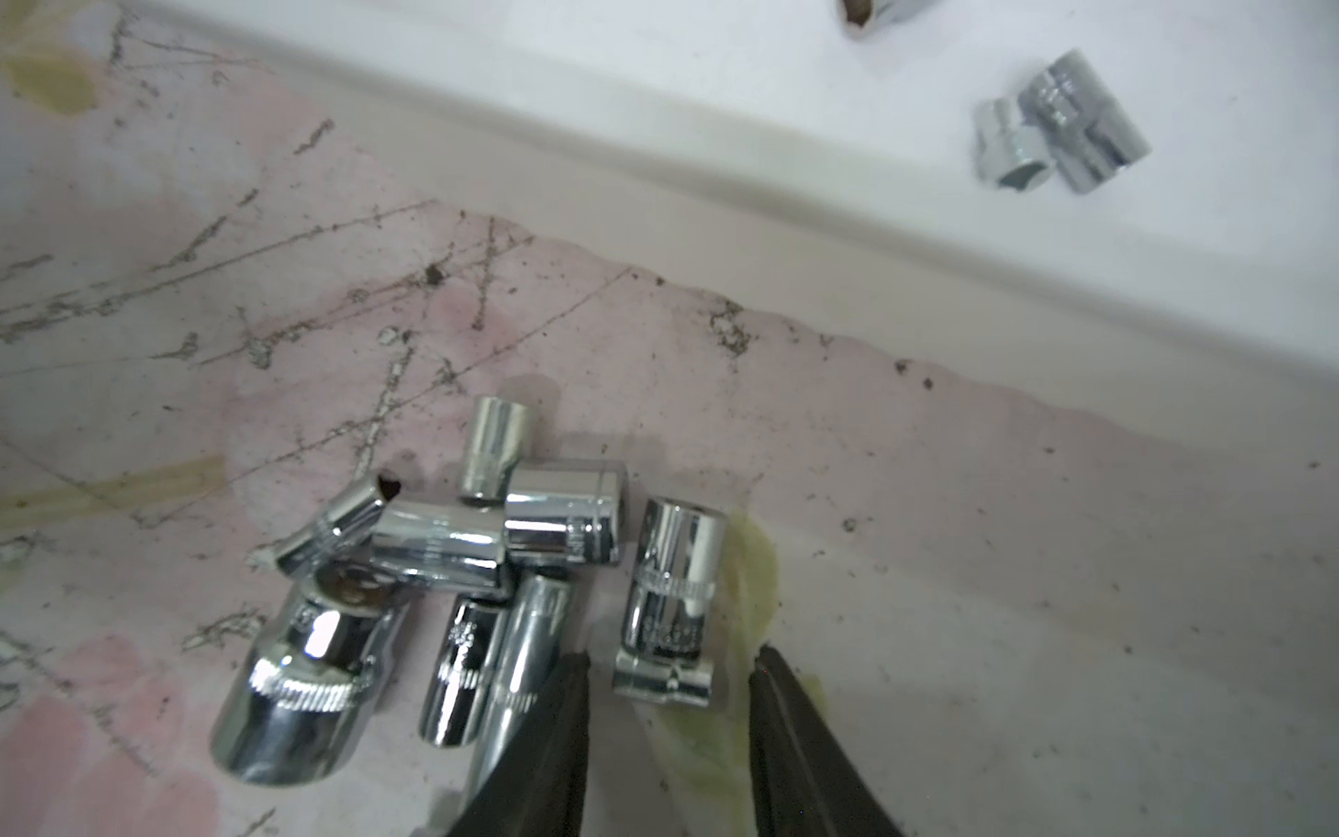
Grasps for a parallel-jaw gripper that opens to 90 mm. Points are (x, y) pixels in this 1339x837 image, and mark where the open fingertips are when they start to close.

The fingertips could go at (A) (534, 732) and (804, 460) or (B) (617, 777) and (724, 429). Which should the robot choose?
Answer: B

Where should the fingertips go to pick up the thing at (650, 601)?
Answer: [[665, 806], [678, 398]]

